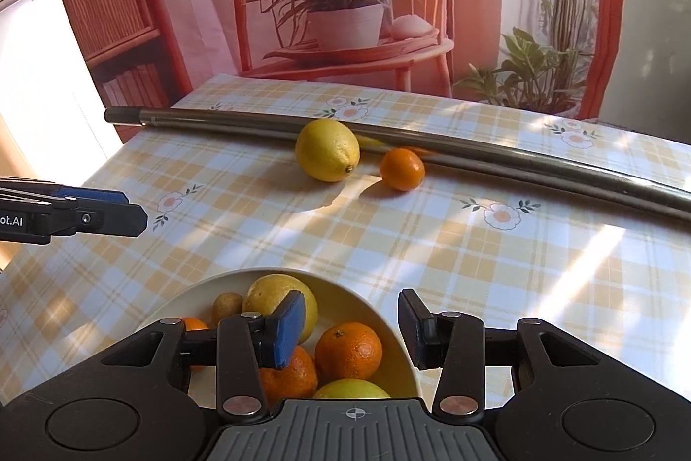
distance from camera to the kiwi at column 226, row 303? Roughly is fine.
roughly 0.22 m
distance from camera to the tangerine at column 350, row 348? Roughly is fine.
roughly 0.19 m
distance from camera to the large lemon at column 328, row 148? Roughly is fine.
roughly 0.31 m
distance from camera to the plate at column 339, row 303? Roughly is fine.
roughly 0.22 m
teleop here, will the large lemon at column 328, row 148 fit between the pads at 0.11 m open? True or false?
true
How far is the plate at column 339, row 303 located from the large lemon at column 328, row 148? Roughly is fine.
roughly 0.14 m
